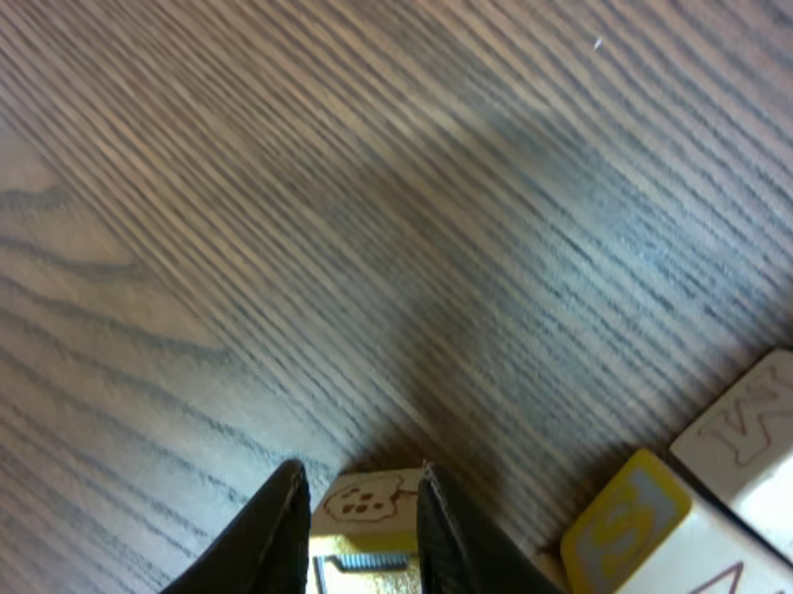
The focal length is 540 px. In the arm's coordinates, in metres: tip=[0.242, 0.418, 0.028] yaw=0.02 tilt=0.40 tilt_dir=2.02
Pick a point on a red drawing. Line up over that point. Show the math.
Red drawing: pixel (362, 504)
Going straight down, the gripper lands at: (386, 429)
Gap right in the image: about -0.002 m
Gap up in the image: about -0.012 m
Image right, in the arm's axes = (cos(yaw), sin(yaw)) = (cos(0.02), sin(0.02)) = (1.000, 0.020)
Image up, in the arm's axes = (-sin(yaw), cos(yaw)) = (-0.020, 1.000)
Move = gap right * image right + gap up * image up = -0.002 * (1.000, 0.020) + (-0.012) * (-0.020, 1.000) = (-0.002, -0.012) m
New position = tip + move = (0.242, 0.418) + (-0.002, -0.012) = (0.240, 0.406) m
Distance to move = sqrt((-0.002)^2 + (-0.012)^2) = 0.012 m
Lined up to begin with (within 0.02 m)? 0.012 < 0.02, so yes
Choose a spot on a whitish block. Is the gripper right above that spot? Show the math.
Whitish block: pixel (785, 447)
Going straight down, the gripper lands at: (386, 429)
Gap right in the image: about 0.070 m
Gap up in the image: about 0.011 m, after correcting for the viewing angle (in raw pixels, the point is below the landing spot)
Image right, in the arm's axes = (cos(yaw), sin(yaw)) = (cos(0.02), sin(0.02)) = (1.000, 0.020)
Image up, in the arm's axes = (-sin(yaw), cos(yaw)) = (-0.020, 1.000)
Move = gap right * image right + gap up * image up = 0.070 * (1.000, 0.020) + 0.011 * (-0.020, 1.000) = (0.070, 0.012) m
New position = tip + move = (0.242, 0.418) + (0.070, 0.012) = (0.312, 0.430) m
Distance to move = sqrt(0.070^2 + 0.012^2) = 0.071 m
Lined up (within 0.02 m)? 0.071 >= 0.02, so no
